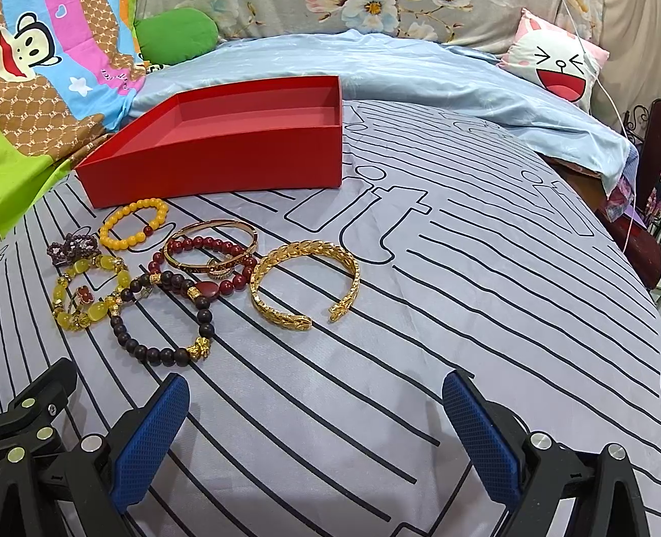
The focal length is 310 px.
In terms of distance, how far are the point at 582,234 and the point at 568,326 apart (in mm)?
116

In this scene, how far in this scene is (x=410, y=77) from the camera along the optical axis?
1.583 feet

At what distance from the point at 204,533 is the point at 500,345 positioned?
0.16 metres

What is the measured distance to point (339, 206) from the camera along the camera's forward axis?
22.0 cm

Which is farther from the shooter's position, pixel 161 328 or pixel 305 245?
pixel 305 245

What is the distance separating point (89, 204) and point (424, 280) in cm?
32.2

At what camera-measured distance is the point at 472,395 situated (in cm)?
8.9

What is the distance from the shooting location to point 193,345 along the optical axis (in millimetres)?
137

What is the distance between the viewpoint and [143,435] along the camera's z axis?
0.07m

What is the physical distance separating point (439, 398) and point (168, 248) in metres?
0.18

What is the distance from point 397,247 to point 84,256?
0.22 m

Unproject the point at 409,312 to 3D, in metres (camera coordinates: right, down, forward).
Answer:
(0.040, 0.022, 0.155)

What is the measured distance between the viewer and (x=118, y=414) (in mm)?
113

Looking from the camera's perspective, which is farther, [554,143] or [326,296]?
[554,143]

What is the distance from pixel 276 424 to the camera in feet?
0.38

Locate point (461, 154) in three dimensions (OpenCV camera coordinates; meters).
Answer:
(0.137, -0.120, 0.294)

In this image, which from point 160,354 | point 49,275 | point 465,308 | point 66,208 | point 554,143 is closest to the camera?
point 160,354

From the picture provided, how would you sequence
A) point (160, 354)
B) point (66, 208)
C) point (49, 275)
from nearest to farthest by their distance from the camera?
1. point (160, 354)
2. point (49, 275)
3. point (66, 208)

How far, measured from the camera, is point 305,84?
37.4 centimetres

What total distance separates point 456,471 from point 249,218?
0.19 m

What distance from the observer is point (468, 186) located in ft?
0.81

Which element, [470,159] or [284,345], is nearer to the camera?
[284,345]

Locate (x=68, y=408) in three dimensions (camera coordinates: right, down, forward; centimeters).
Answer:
(-13.8, 7.1, 10.9)
